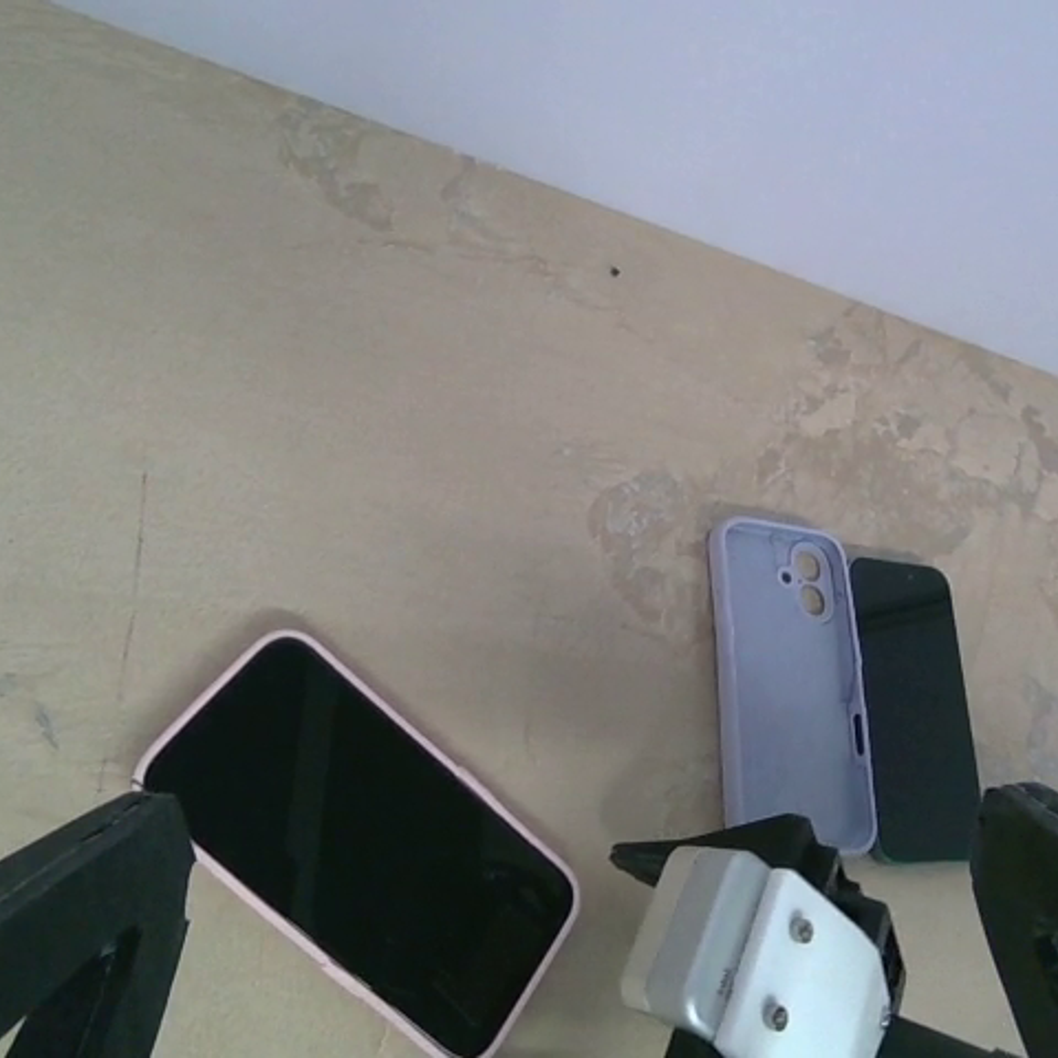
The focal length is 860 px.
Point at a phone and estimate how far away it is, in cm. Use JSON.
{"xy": [336, 821], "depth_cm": 28.6}
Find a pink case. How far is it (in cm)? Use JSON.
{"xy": [278, 920], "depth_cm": 27.0}
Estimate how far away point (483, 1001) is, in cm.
28.8
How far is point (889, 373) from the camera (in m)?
0.507
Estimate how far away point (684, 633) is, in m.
0.384
